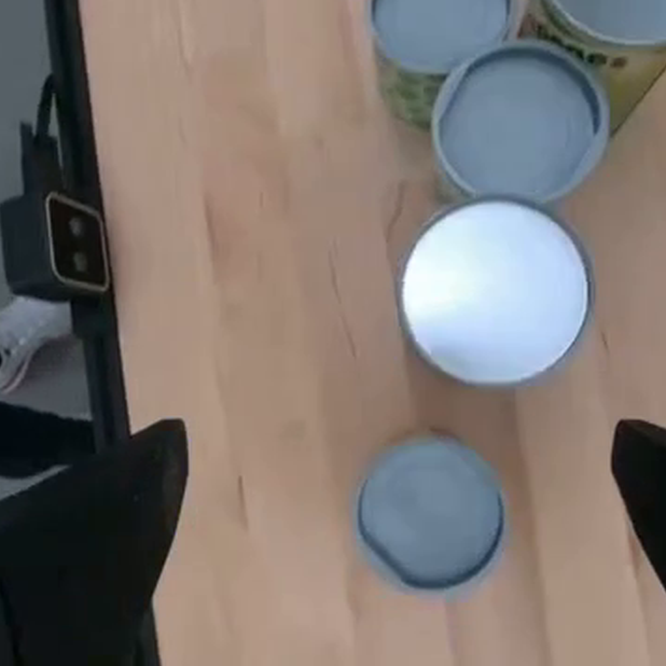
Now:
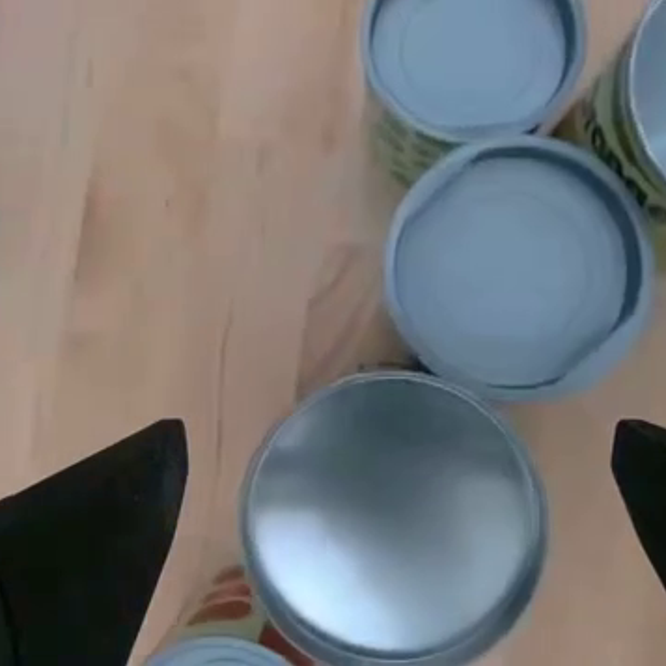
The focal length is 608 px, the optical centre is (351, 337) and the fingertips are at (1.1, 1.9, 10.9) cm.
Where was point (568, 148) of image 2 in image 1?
[525, 41]
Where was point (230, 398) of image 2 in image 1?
[349, 312]
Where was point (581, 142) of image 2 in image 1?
[533, 36]
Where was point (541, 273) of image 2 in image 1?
[535, 126]
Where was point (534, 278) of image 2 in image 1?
[531, 131]
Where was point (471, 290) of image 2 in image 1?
[494, 150]
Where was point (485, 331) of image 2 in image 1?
[512, 171]
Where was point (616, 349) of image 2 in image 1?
[596, 153]
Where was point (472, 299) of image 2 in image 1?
[497, 155]
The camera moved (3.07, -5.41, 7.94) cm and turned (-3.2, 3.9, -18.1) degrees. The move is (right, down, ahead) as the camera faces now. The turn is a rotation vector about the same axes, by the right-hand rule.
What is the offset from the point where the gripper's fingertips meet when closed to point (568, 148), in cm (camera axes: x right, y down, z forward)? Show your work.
Same point in image 1: (525, 41)
Lens distortion: small
Corrected for the turn = (525, 41) rotated by (3.2, -3.9, 18.1) degrees = (574, 69)
Parallax in y = 69 - 148 = -79 px
Pixels from centre = 69 - 337 = -268 px
Depth = (focal length * move down - pixels from centre * move ahead) / parallax = (608 * (-5.41) - (-268) * 7.94) / (-79) = (-3289.28 - (-2127.92)) / (-79) = -1161.36 / (-79) = 14.7 cm
Right of the camera = (x - centre x) * depth / focal length = (568 - 351) * 14.7 / 608 = 5.2 cm
Down from the camera = (y - centre y) * depth / focal length = (148 - 337) * 14.7 / 608 = -4.6 cm
Offset = (right, down, depth) - fingertips = (5.2, -4.6, 14.7) - (1.1, 1.9, 10.9) = (4.1, -6.5, 3.8) cm
If I closed now, would that point be between the fingertips? no
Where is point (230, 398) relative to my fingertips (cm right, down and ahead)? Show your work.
Same point in image 1: (349, 312)
Lens distortion: small
Corrected for the turn = (349, 312) rotated by (3.2, -3.9, 18.1) degrees = (321, 272)
Parallax in y = 272 - 398 = -126 px
Pixels from centre = 272 - 337 = -65 px
Depth = (focal length * move down - pixels from centre * move ahead) / parallax = (608 * (-5.41) - (-65) * 7.94) / (-126) = (-3289.28 - (-516.1)) / (-126) = -2773.18 / (-126) = 22.0 cm
Right of the camera = (x - centre x) * depth / focal length = (230 - 351) * 22.0 / 608 = -4.4 cm
Down from the camera = (y - centre y) * depth / focal length = (398 - 337) * 22.0 / 608 = 2.2 cm
Offset = (right, down, depth) - fingertips = (-4.4, 2.2, 22.0) - (1.1, 1.9, 10.9) = (-5.5, 0.3, 11.1) cm
If I closed now, would that point be between the fingertips? no
